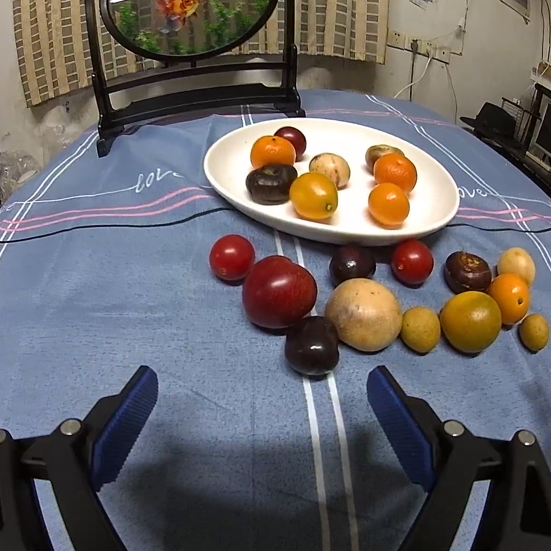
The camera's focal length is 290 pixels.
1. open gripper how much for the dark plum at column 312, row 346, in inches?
1.0 inches
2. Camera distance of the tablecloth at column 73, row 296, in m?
0.187 meters
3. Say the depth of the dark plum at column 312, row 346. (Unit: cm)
13.6 centimeters
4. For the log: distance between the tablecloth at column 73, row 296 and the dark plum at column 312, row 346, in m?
0.175 meters
